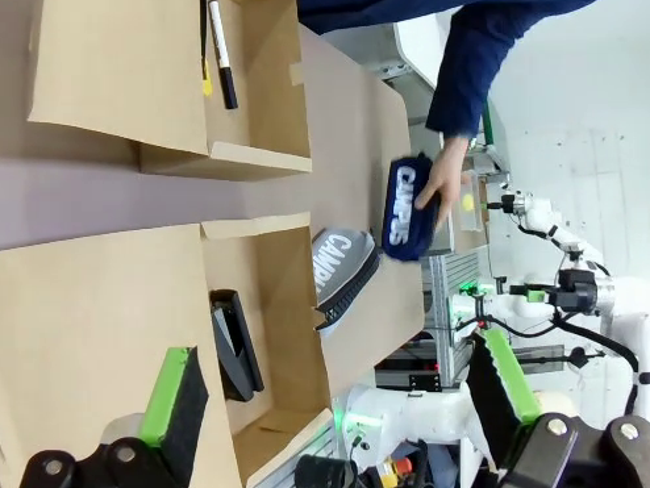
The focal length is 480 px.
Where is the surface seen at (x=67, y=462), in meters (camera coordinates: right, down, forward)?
(-0.055, 0.047, 0.085)

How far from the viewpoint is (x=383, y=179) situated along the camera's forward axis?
3.252ft

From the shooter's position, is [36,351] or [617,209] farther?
[617,209]

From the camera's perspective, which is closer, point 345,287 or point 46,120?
point 46,120

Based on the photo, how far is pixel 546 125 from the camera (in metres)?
3.163

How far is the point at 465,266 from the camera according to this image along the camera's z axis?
7.920 ft

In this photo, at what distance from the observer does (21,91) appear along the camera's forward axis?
30.6 centimetres

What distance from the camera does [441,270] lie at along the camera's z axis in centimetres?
207.8

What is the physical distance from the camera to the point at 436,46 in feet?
5.543

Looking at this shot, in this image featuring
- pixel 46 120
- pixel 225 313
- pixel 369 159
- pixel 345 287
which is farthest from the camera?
pixel 369 159

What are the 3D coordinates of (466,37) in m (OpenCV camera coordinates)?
(0.265, -0.382, 0.806)

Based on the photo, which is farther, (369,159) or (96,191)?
(369,159)

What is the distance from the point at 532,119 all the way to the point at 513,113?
147mm

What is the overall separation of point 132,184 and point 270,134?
8.01 inches

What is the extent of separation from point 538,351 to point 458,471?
34.30 inches

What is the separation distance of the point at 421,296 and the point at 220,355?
0.778 metres

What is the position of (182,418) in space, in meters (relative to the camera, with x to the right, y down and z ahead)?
(-0.036, 0.044, 0.111)

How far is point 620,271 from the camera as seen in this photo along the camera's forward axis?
2922 mm

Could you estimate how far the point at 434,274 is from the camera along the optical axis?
6.872ft

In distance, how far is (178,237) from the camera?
344 mm

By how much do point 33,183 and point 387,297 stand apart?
29.50 inches

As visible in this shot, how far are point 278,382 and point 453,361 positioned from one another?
1.696 meters

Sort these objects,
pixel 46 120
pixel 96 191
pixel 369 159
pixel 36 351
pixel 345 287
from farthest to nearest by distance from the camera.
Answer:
pixel 369 159 → pixel 345 287 → pixel 96 191 → pixel 36 351 → pixel 46 120
